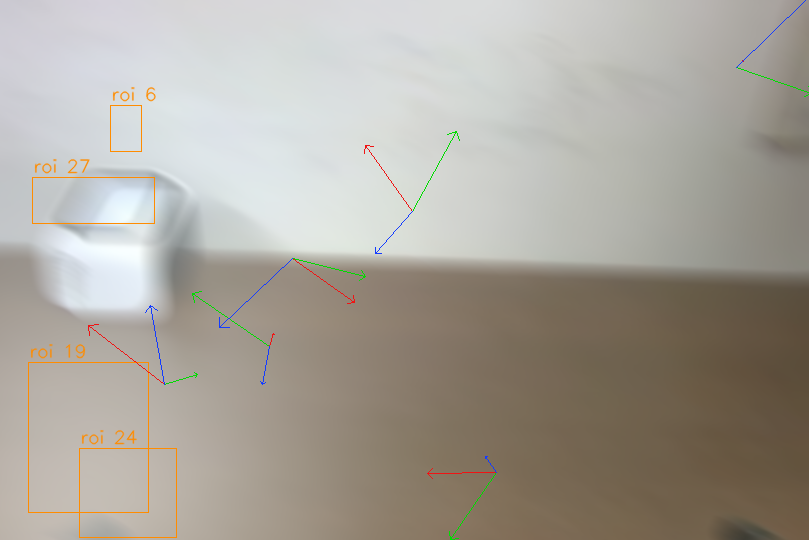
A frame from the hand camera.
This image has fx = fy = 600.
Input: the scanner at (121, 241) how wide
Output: Around 118 mm
